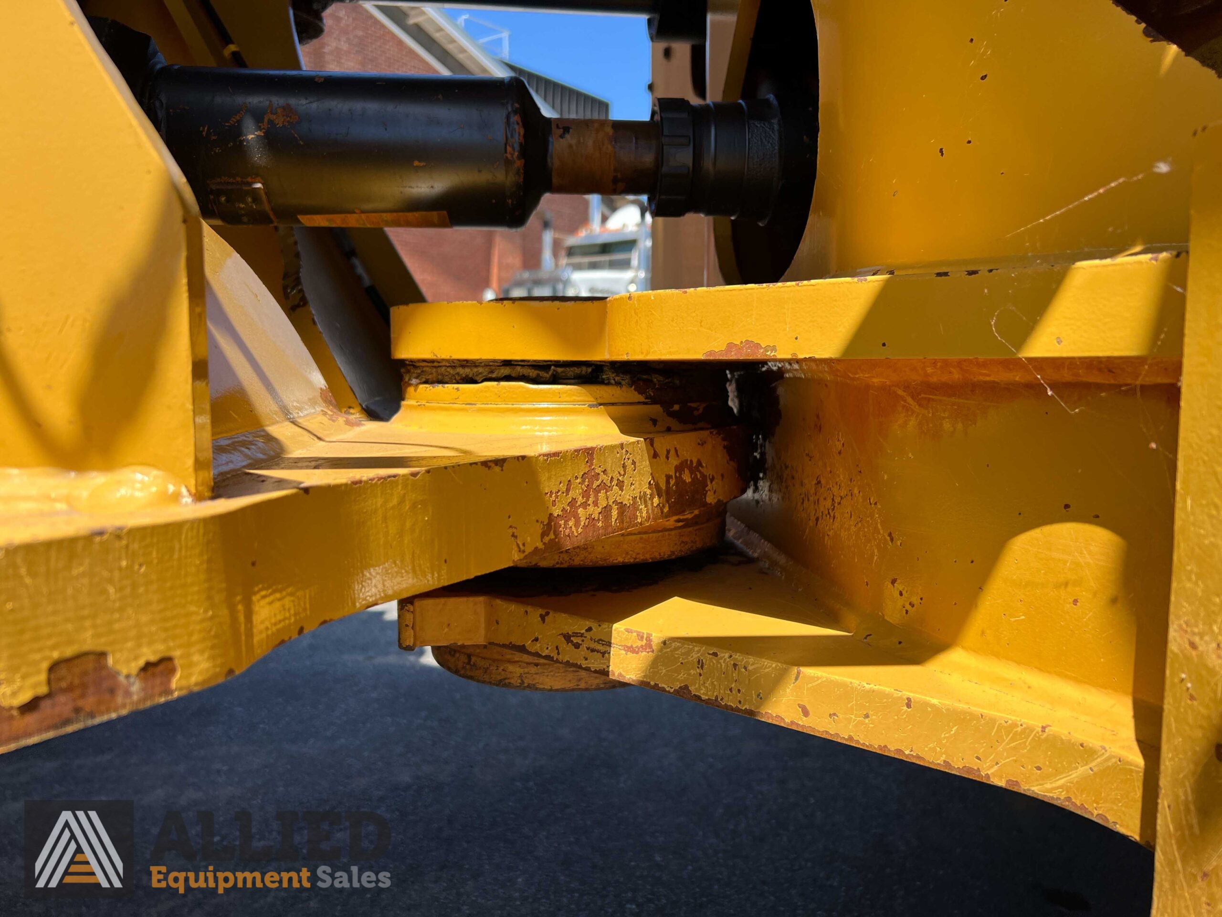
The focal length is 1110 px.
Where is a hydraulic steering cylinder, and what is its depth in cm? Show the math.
Location: (456, 151)
Endpoints: (163, 136), (813, 165)
Apparent size = sqrt((813 - 163)**2 + (165 - 136)**2) = 651 px
Real size ~ 50.0 cm
Distance from the camera = focal length * real size / apparent size = 1110 * 50.0 / 651 = 85.3 cm
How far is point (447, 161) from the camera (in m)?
0.843
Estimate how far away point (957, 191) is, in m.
0.639
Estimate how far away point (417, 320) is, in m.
0.861
